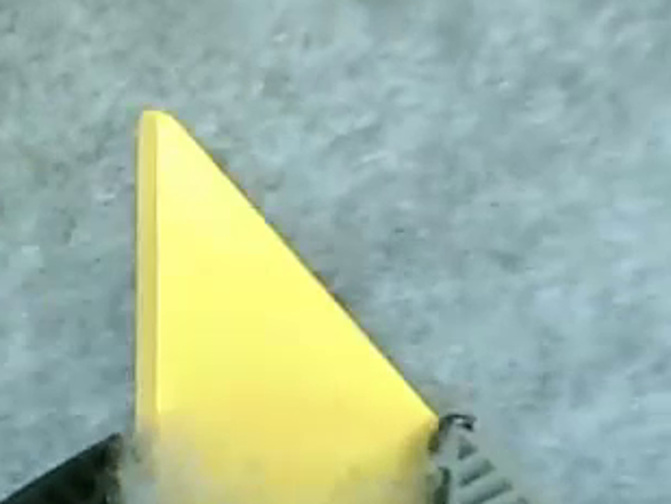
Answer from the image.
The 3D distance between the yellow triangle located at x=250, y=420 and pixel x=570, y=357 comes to 1.6 inches.
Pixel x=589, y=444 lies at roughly 5.0 inches from the camera.
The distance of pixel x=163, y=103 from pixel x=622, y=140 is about 2.0 inches.
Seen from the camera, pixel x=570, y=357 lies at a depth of 4.9 inches.
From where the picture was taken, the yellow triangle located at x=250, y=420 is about 4.3 inches away.
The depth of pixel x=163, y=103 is 4.2 inches.
